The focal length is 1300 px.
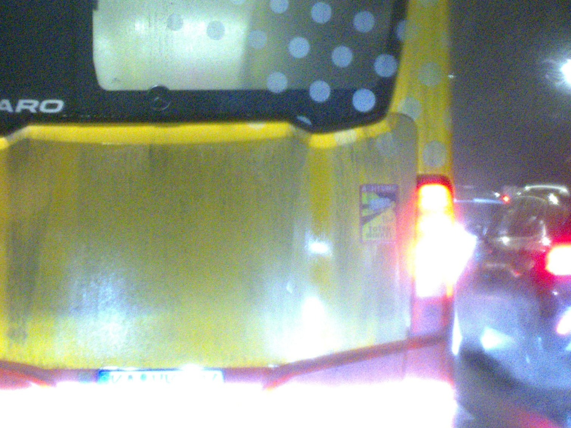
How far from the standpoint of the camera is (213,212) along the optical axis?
17.6 ft

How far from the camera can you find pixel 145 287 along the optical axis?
211 inches

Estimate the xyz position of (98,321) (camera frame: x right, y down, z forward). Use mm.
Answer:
(-771, 440, 5367)

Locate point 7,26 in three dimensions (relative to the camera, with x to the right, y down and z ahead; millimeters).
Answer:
(-1139, -767, 5330)

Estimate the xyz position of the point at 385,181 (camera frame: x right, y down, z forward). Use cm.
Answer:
(41, -13, 540)

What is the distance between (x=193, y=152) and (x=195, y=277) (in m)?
0.51

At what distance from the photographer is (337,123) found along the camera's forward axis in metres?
5.42

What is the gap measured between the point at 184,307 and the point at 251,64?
103 cm

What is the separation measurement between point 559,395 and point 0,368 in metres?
5.63

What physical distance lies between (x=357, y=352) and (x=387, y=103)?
1.03m

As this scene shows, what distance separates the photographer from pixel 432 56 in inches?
214

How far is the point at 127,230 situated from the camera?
17.6 feet

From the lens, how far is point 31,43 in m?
5.37

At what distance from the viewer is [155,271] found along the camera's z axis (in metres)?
5.38

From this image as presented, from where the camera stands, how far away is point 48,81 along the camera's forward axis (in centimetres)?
534

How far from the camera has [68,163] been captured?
17.5ft

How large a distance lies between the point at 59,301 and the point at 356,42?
162 centimetres

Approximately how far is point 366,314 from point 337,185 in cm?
55
